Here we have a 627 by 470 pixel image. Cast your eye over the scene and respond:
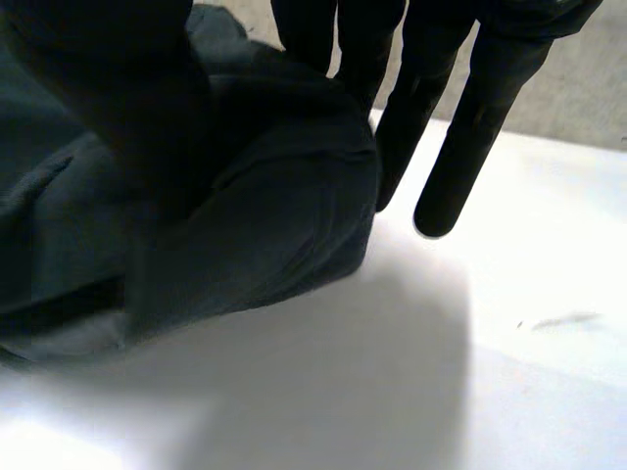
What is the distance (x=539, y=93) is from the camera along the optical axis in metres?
0.569

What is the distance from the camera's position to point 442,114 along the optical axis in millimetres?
625

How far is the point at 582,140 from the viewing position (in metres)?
0.574

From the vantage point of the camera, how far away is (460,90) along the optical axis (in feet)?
1.969

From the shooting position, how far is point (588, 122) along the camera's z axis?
562mm

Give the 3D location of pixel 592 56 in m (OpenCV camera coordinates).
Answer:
(0.391, -0.243, 0.529)

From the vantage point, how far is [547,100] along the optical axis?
0.569 m

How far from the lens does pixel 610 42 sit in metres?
0.517

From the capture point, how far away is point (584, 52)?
1.742ft

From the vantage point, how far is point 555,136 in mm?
583
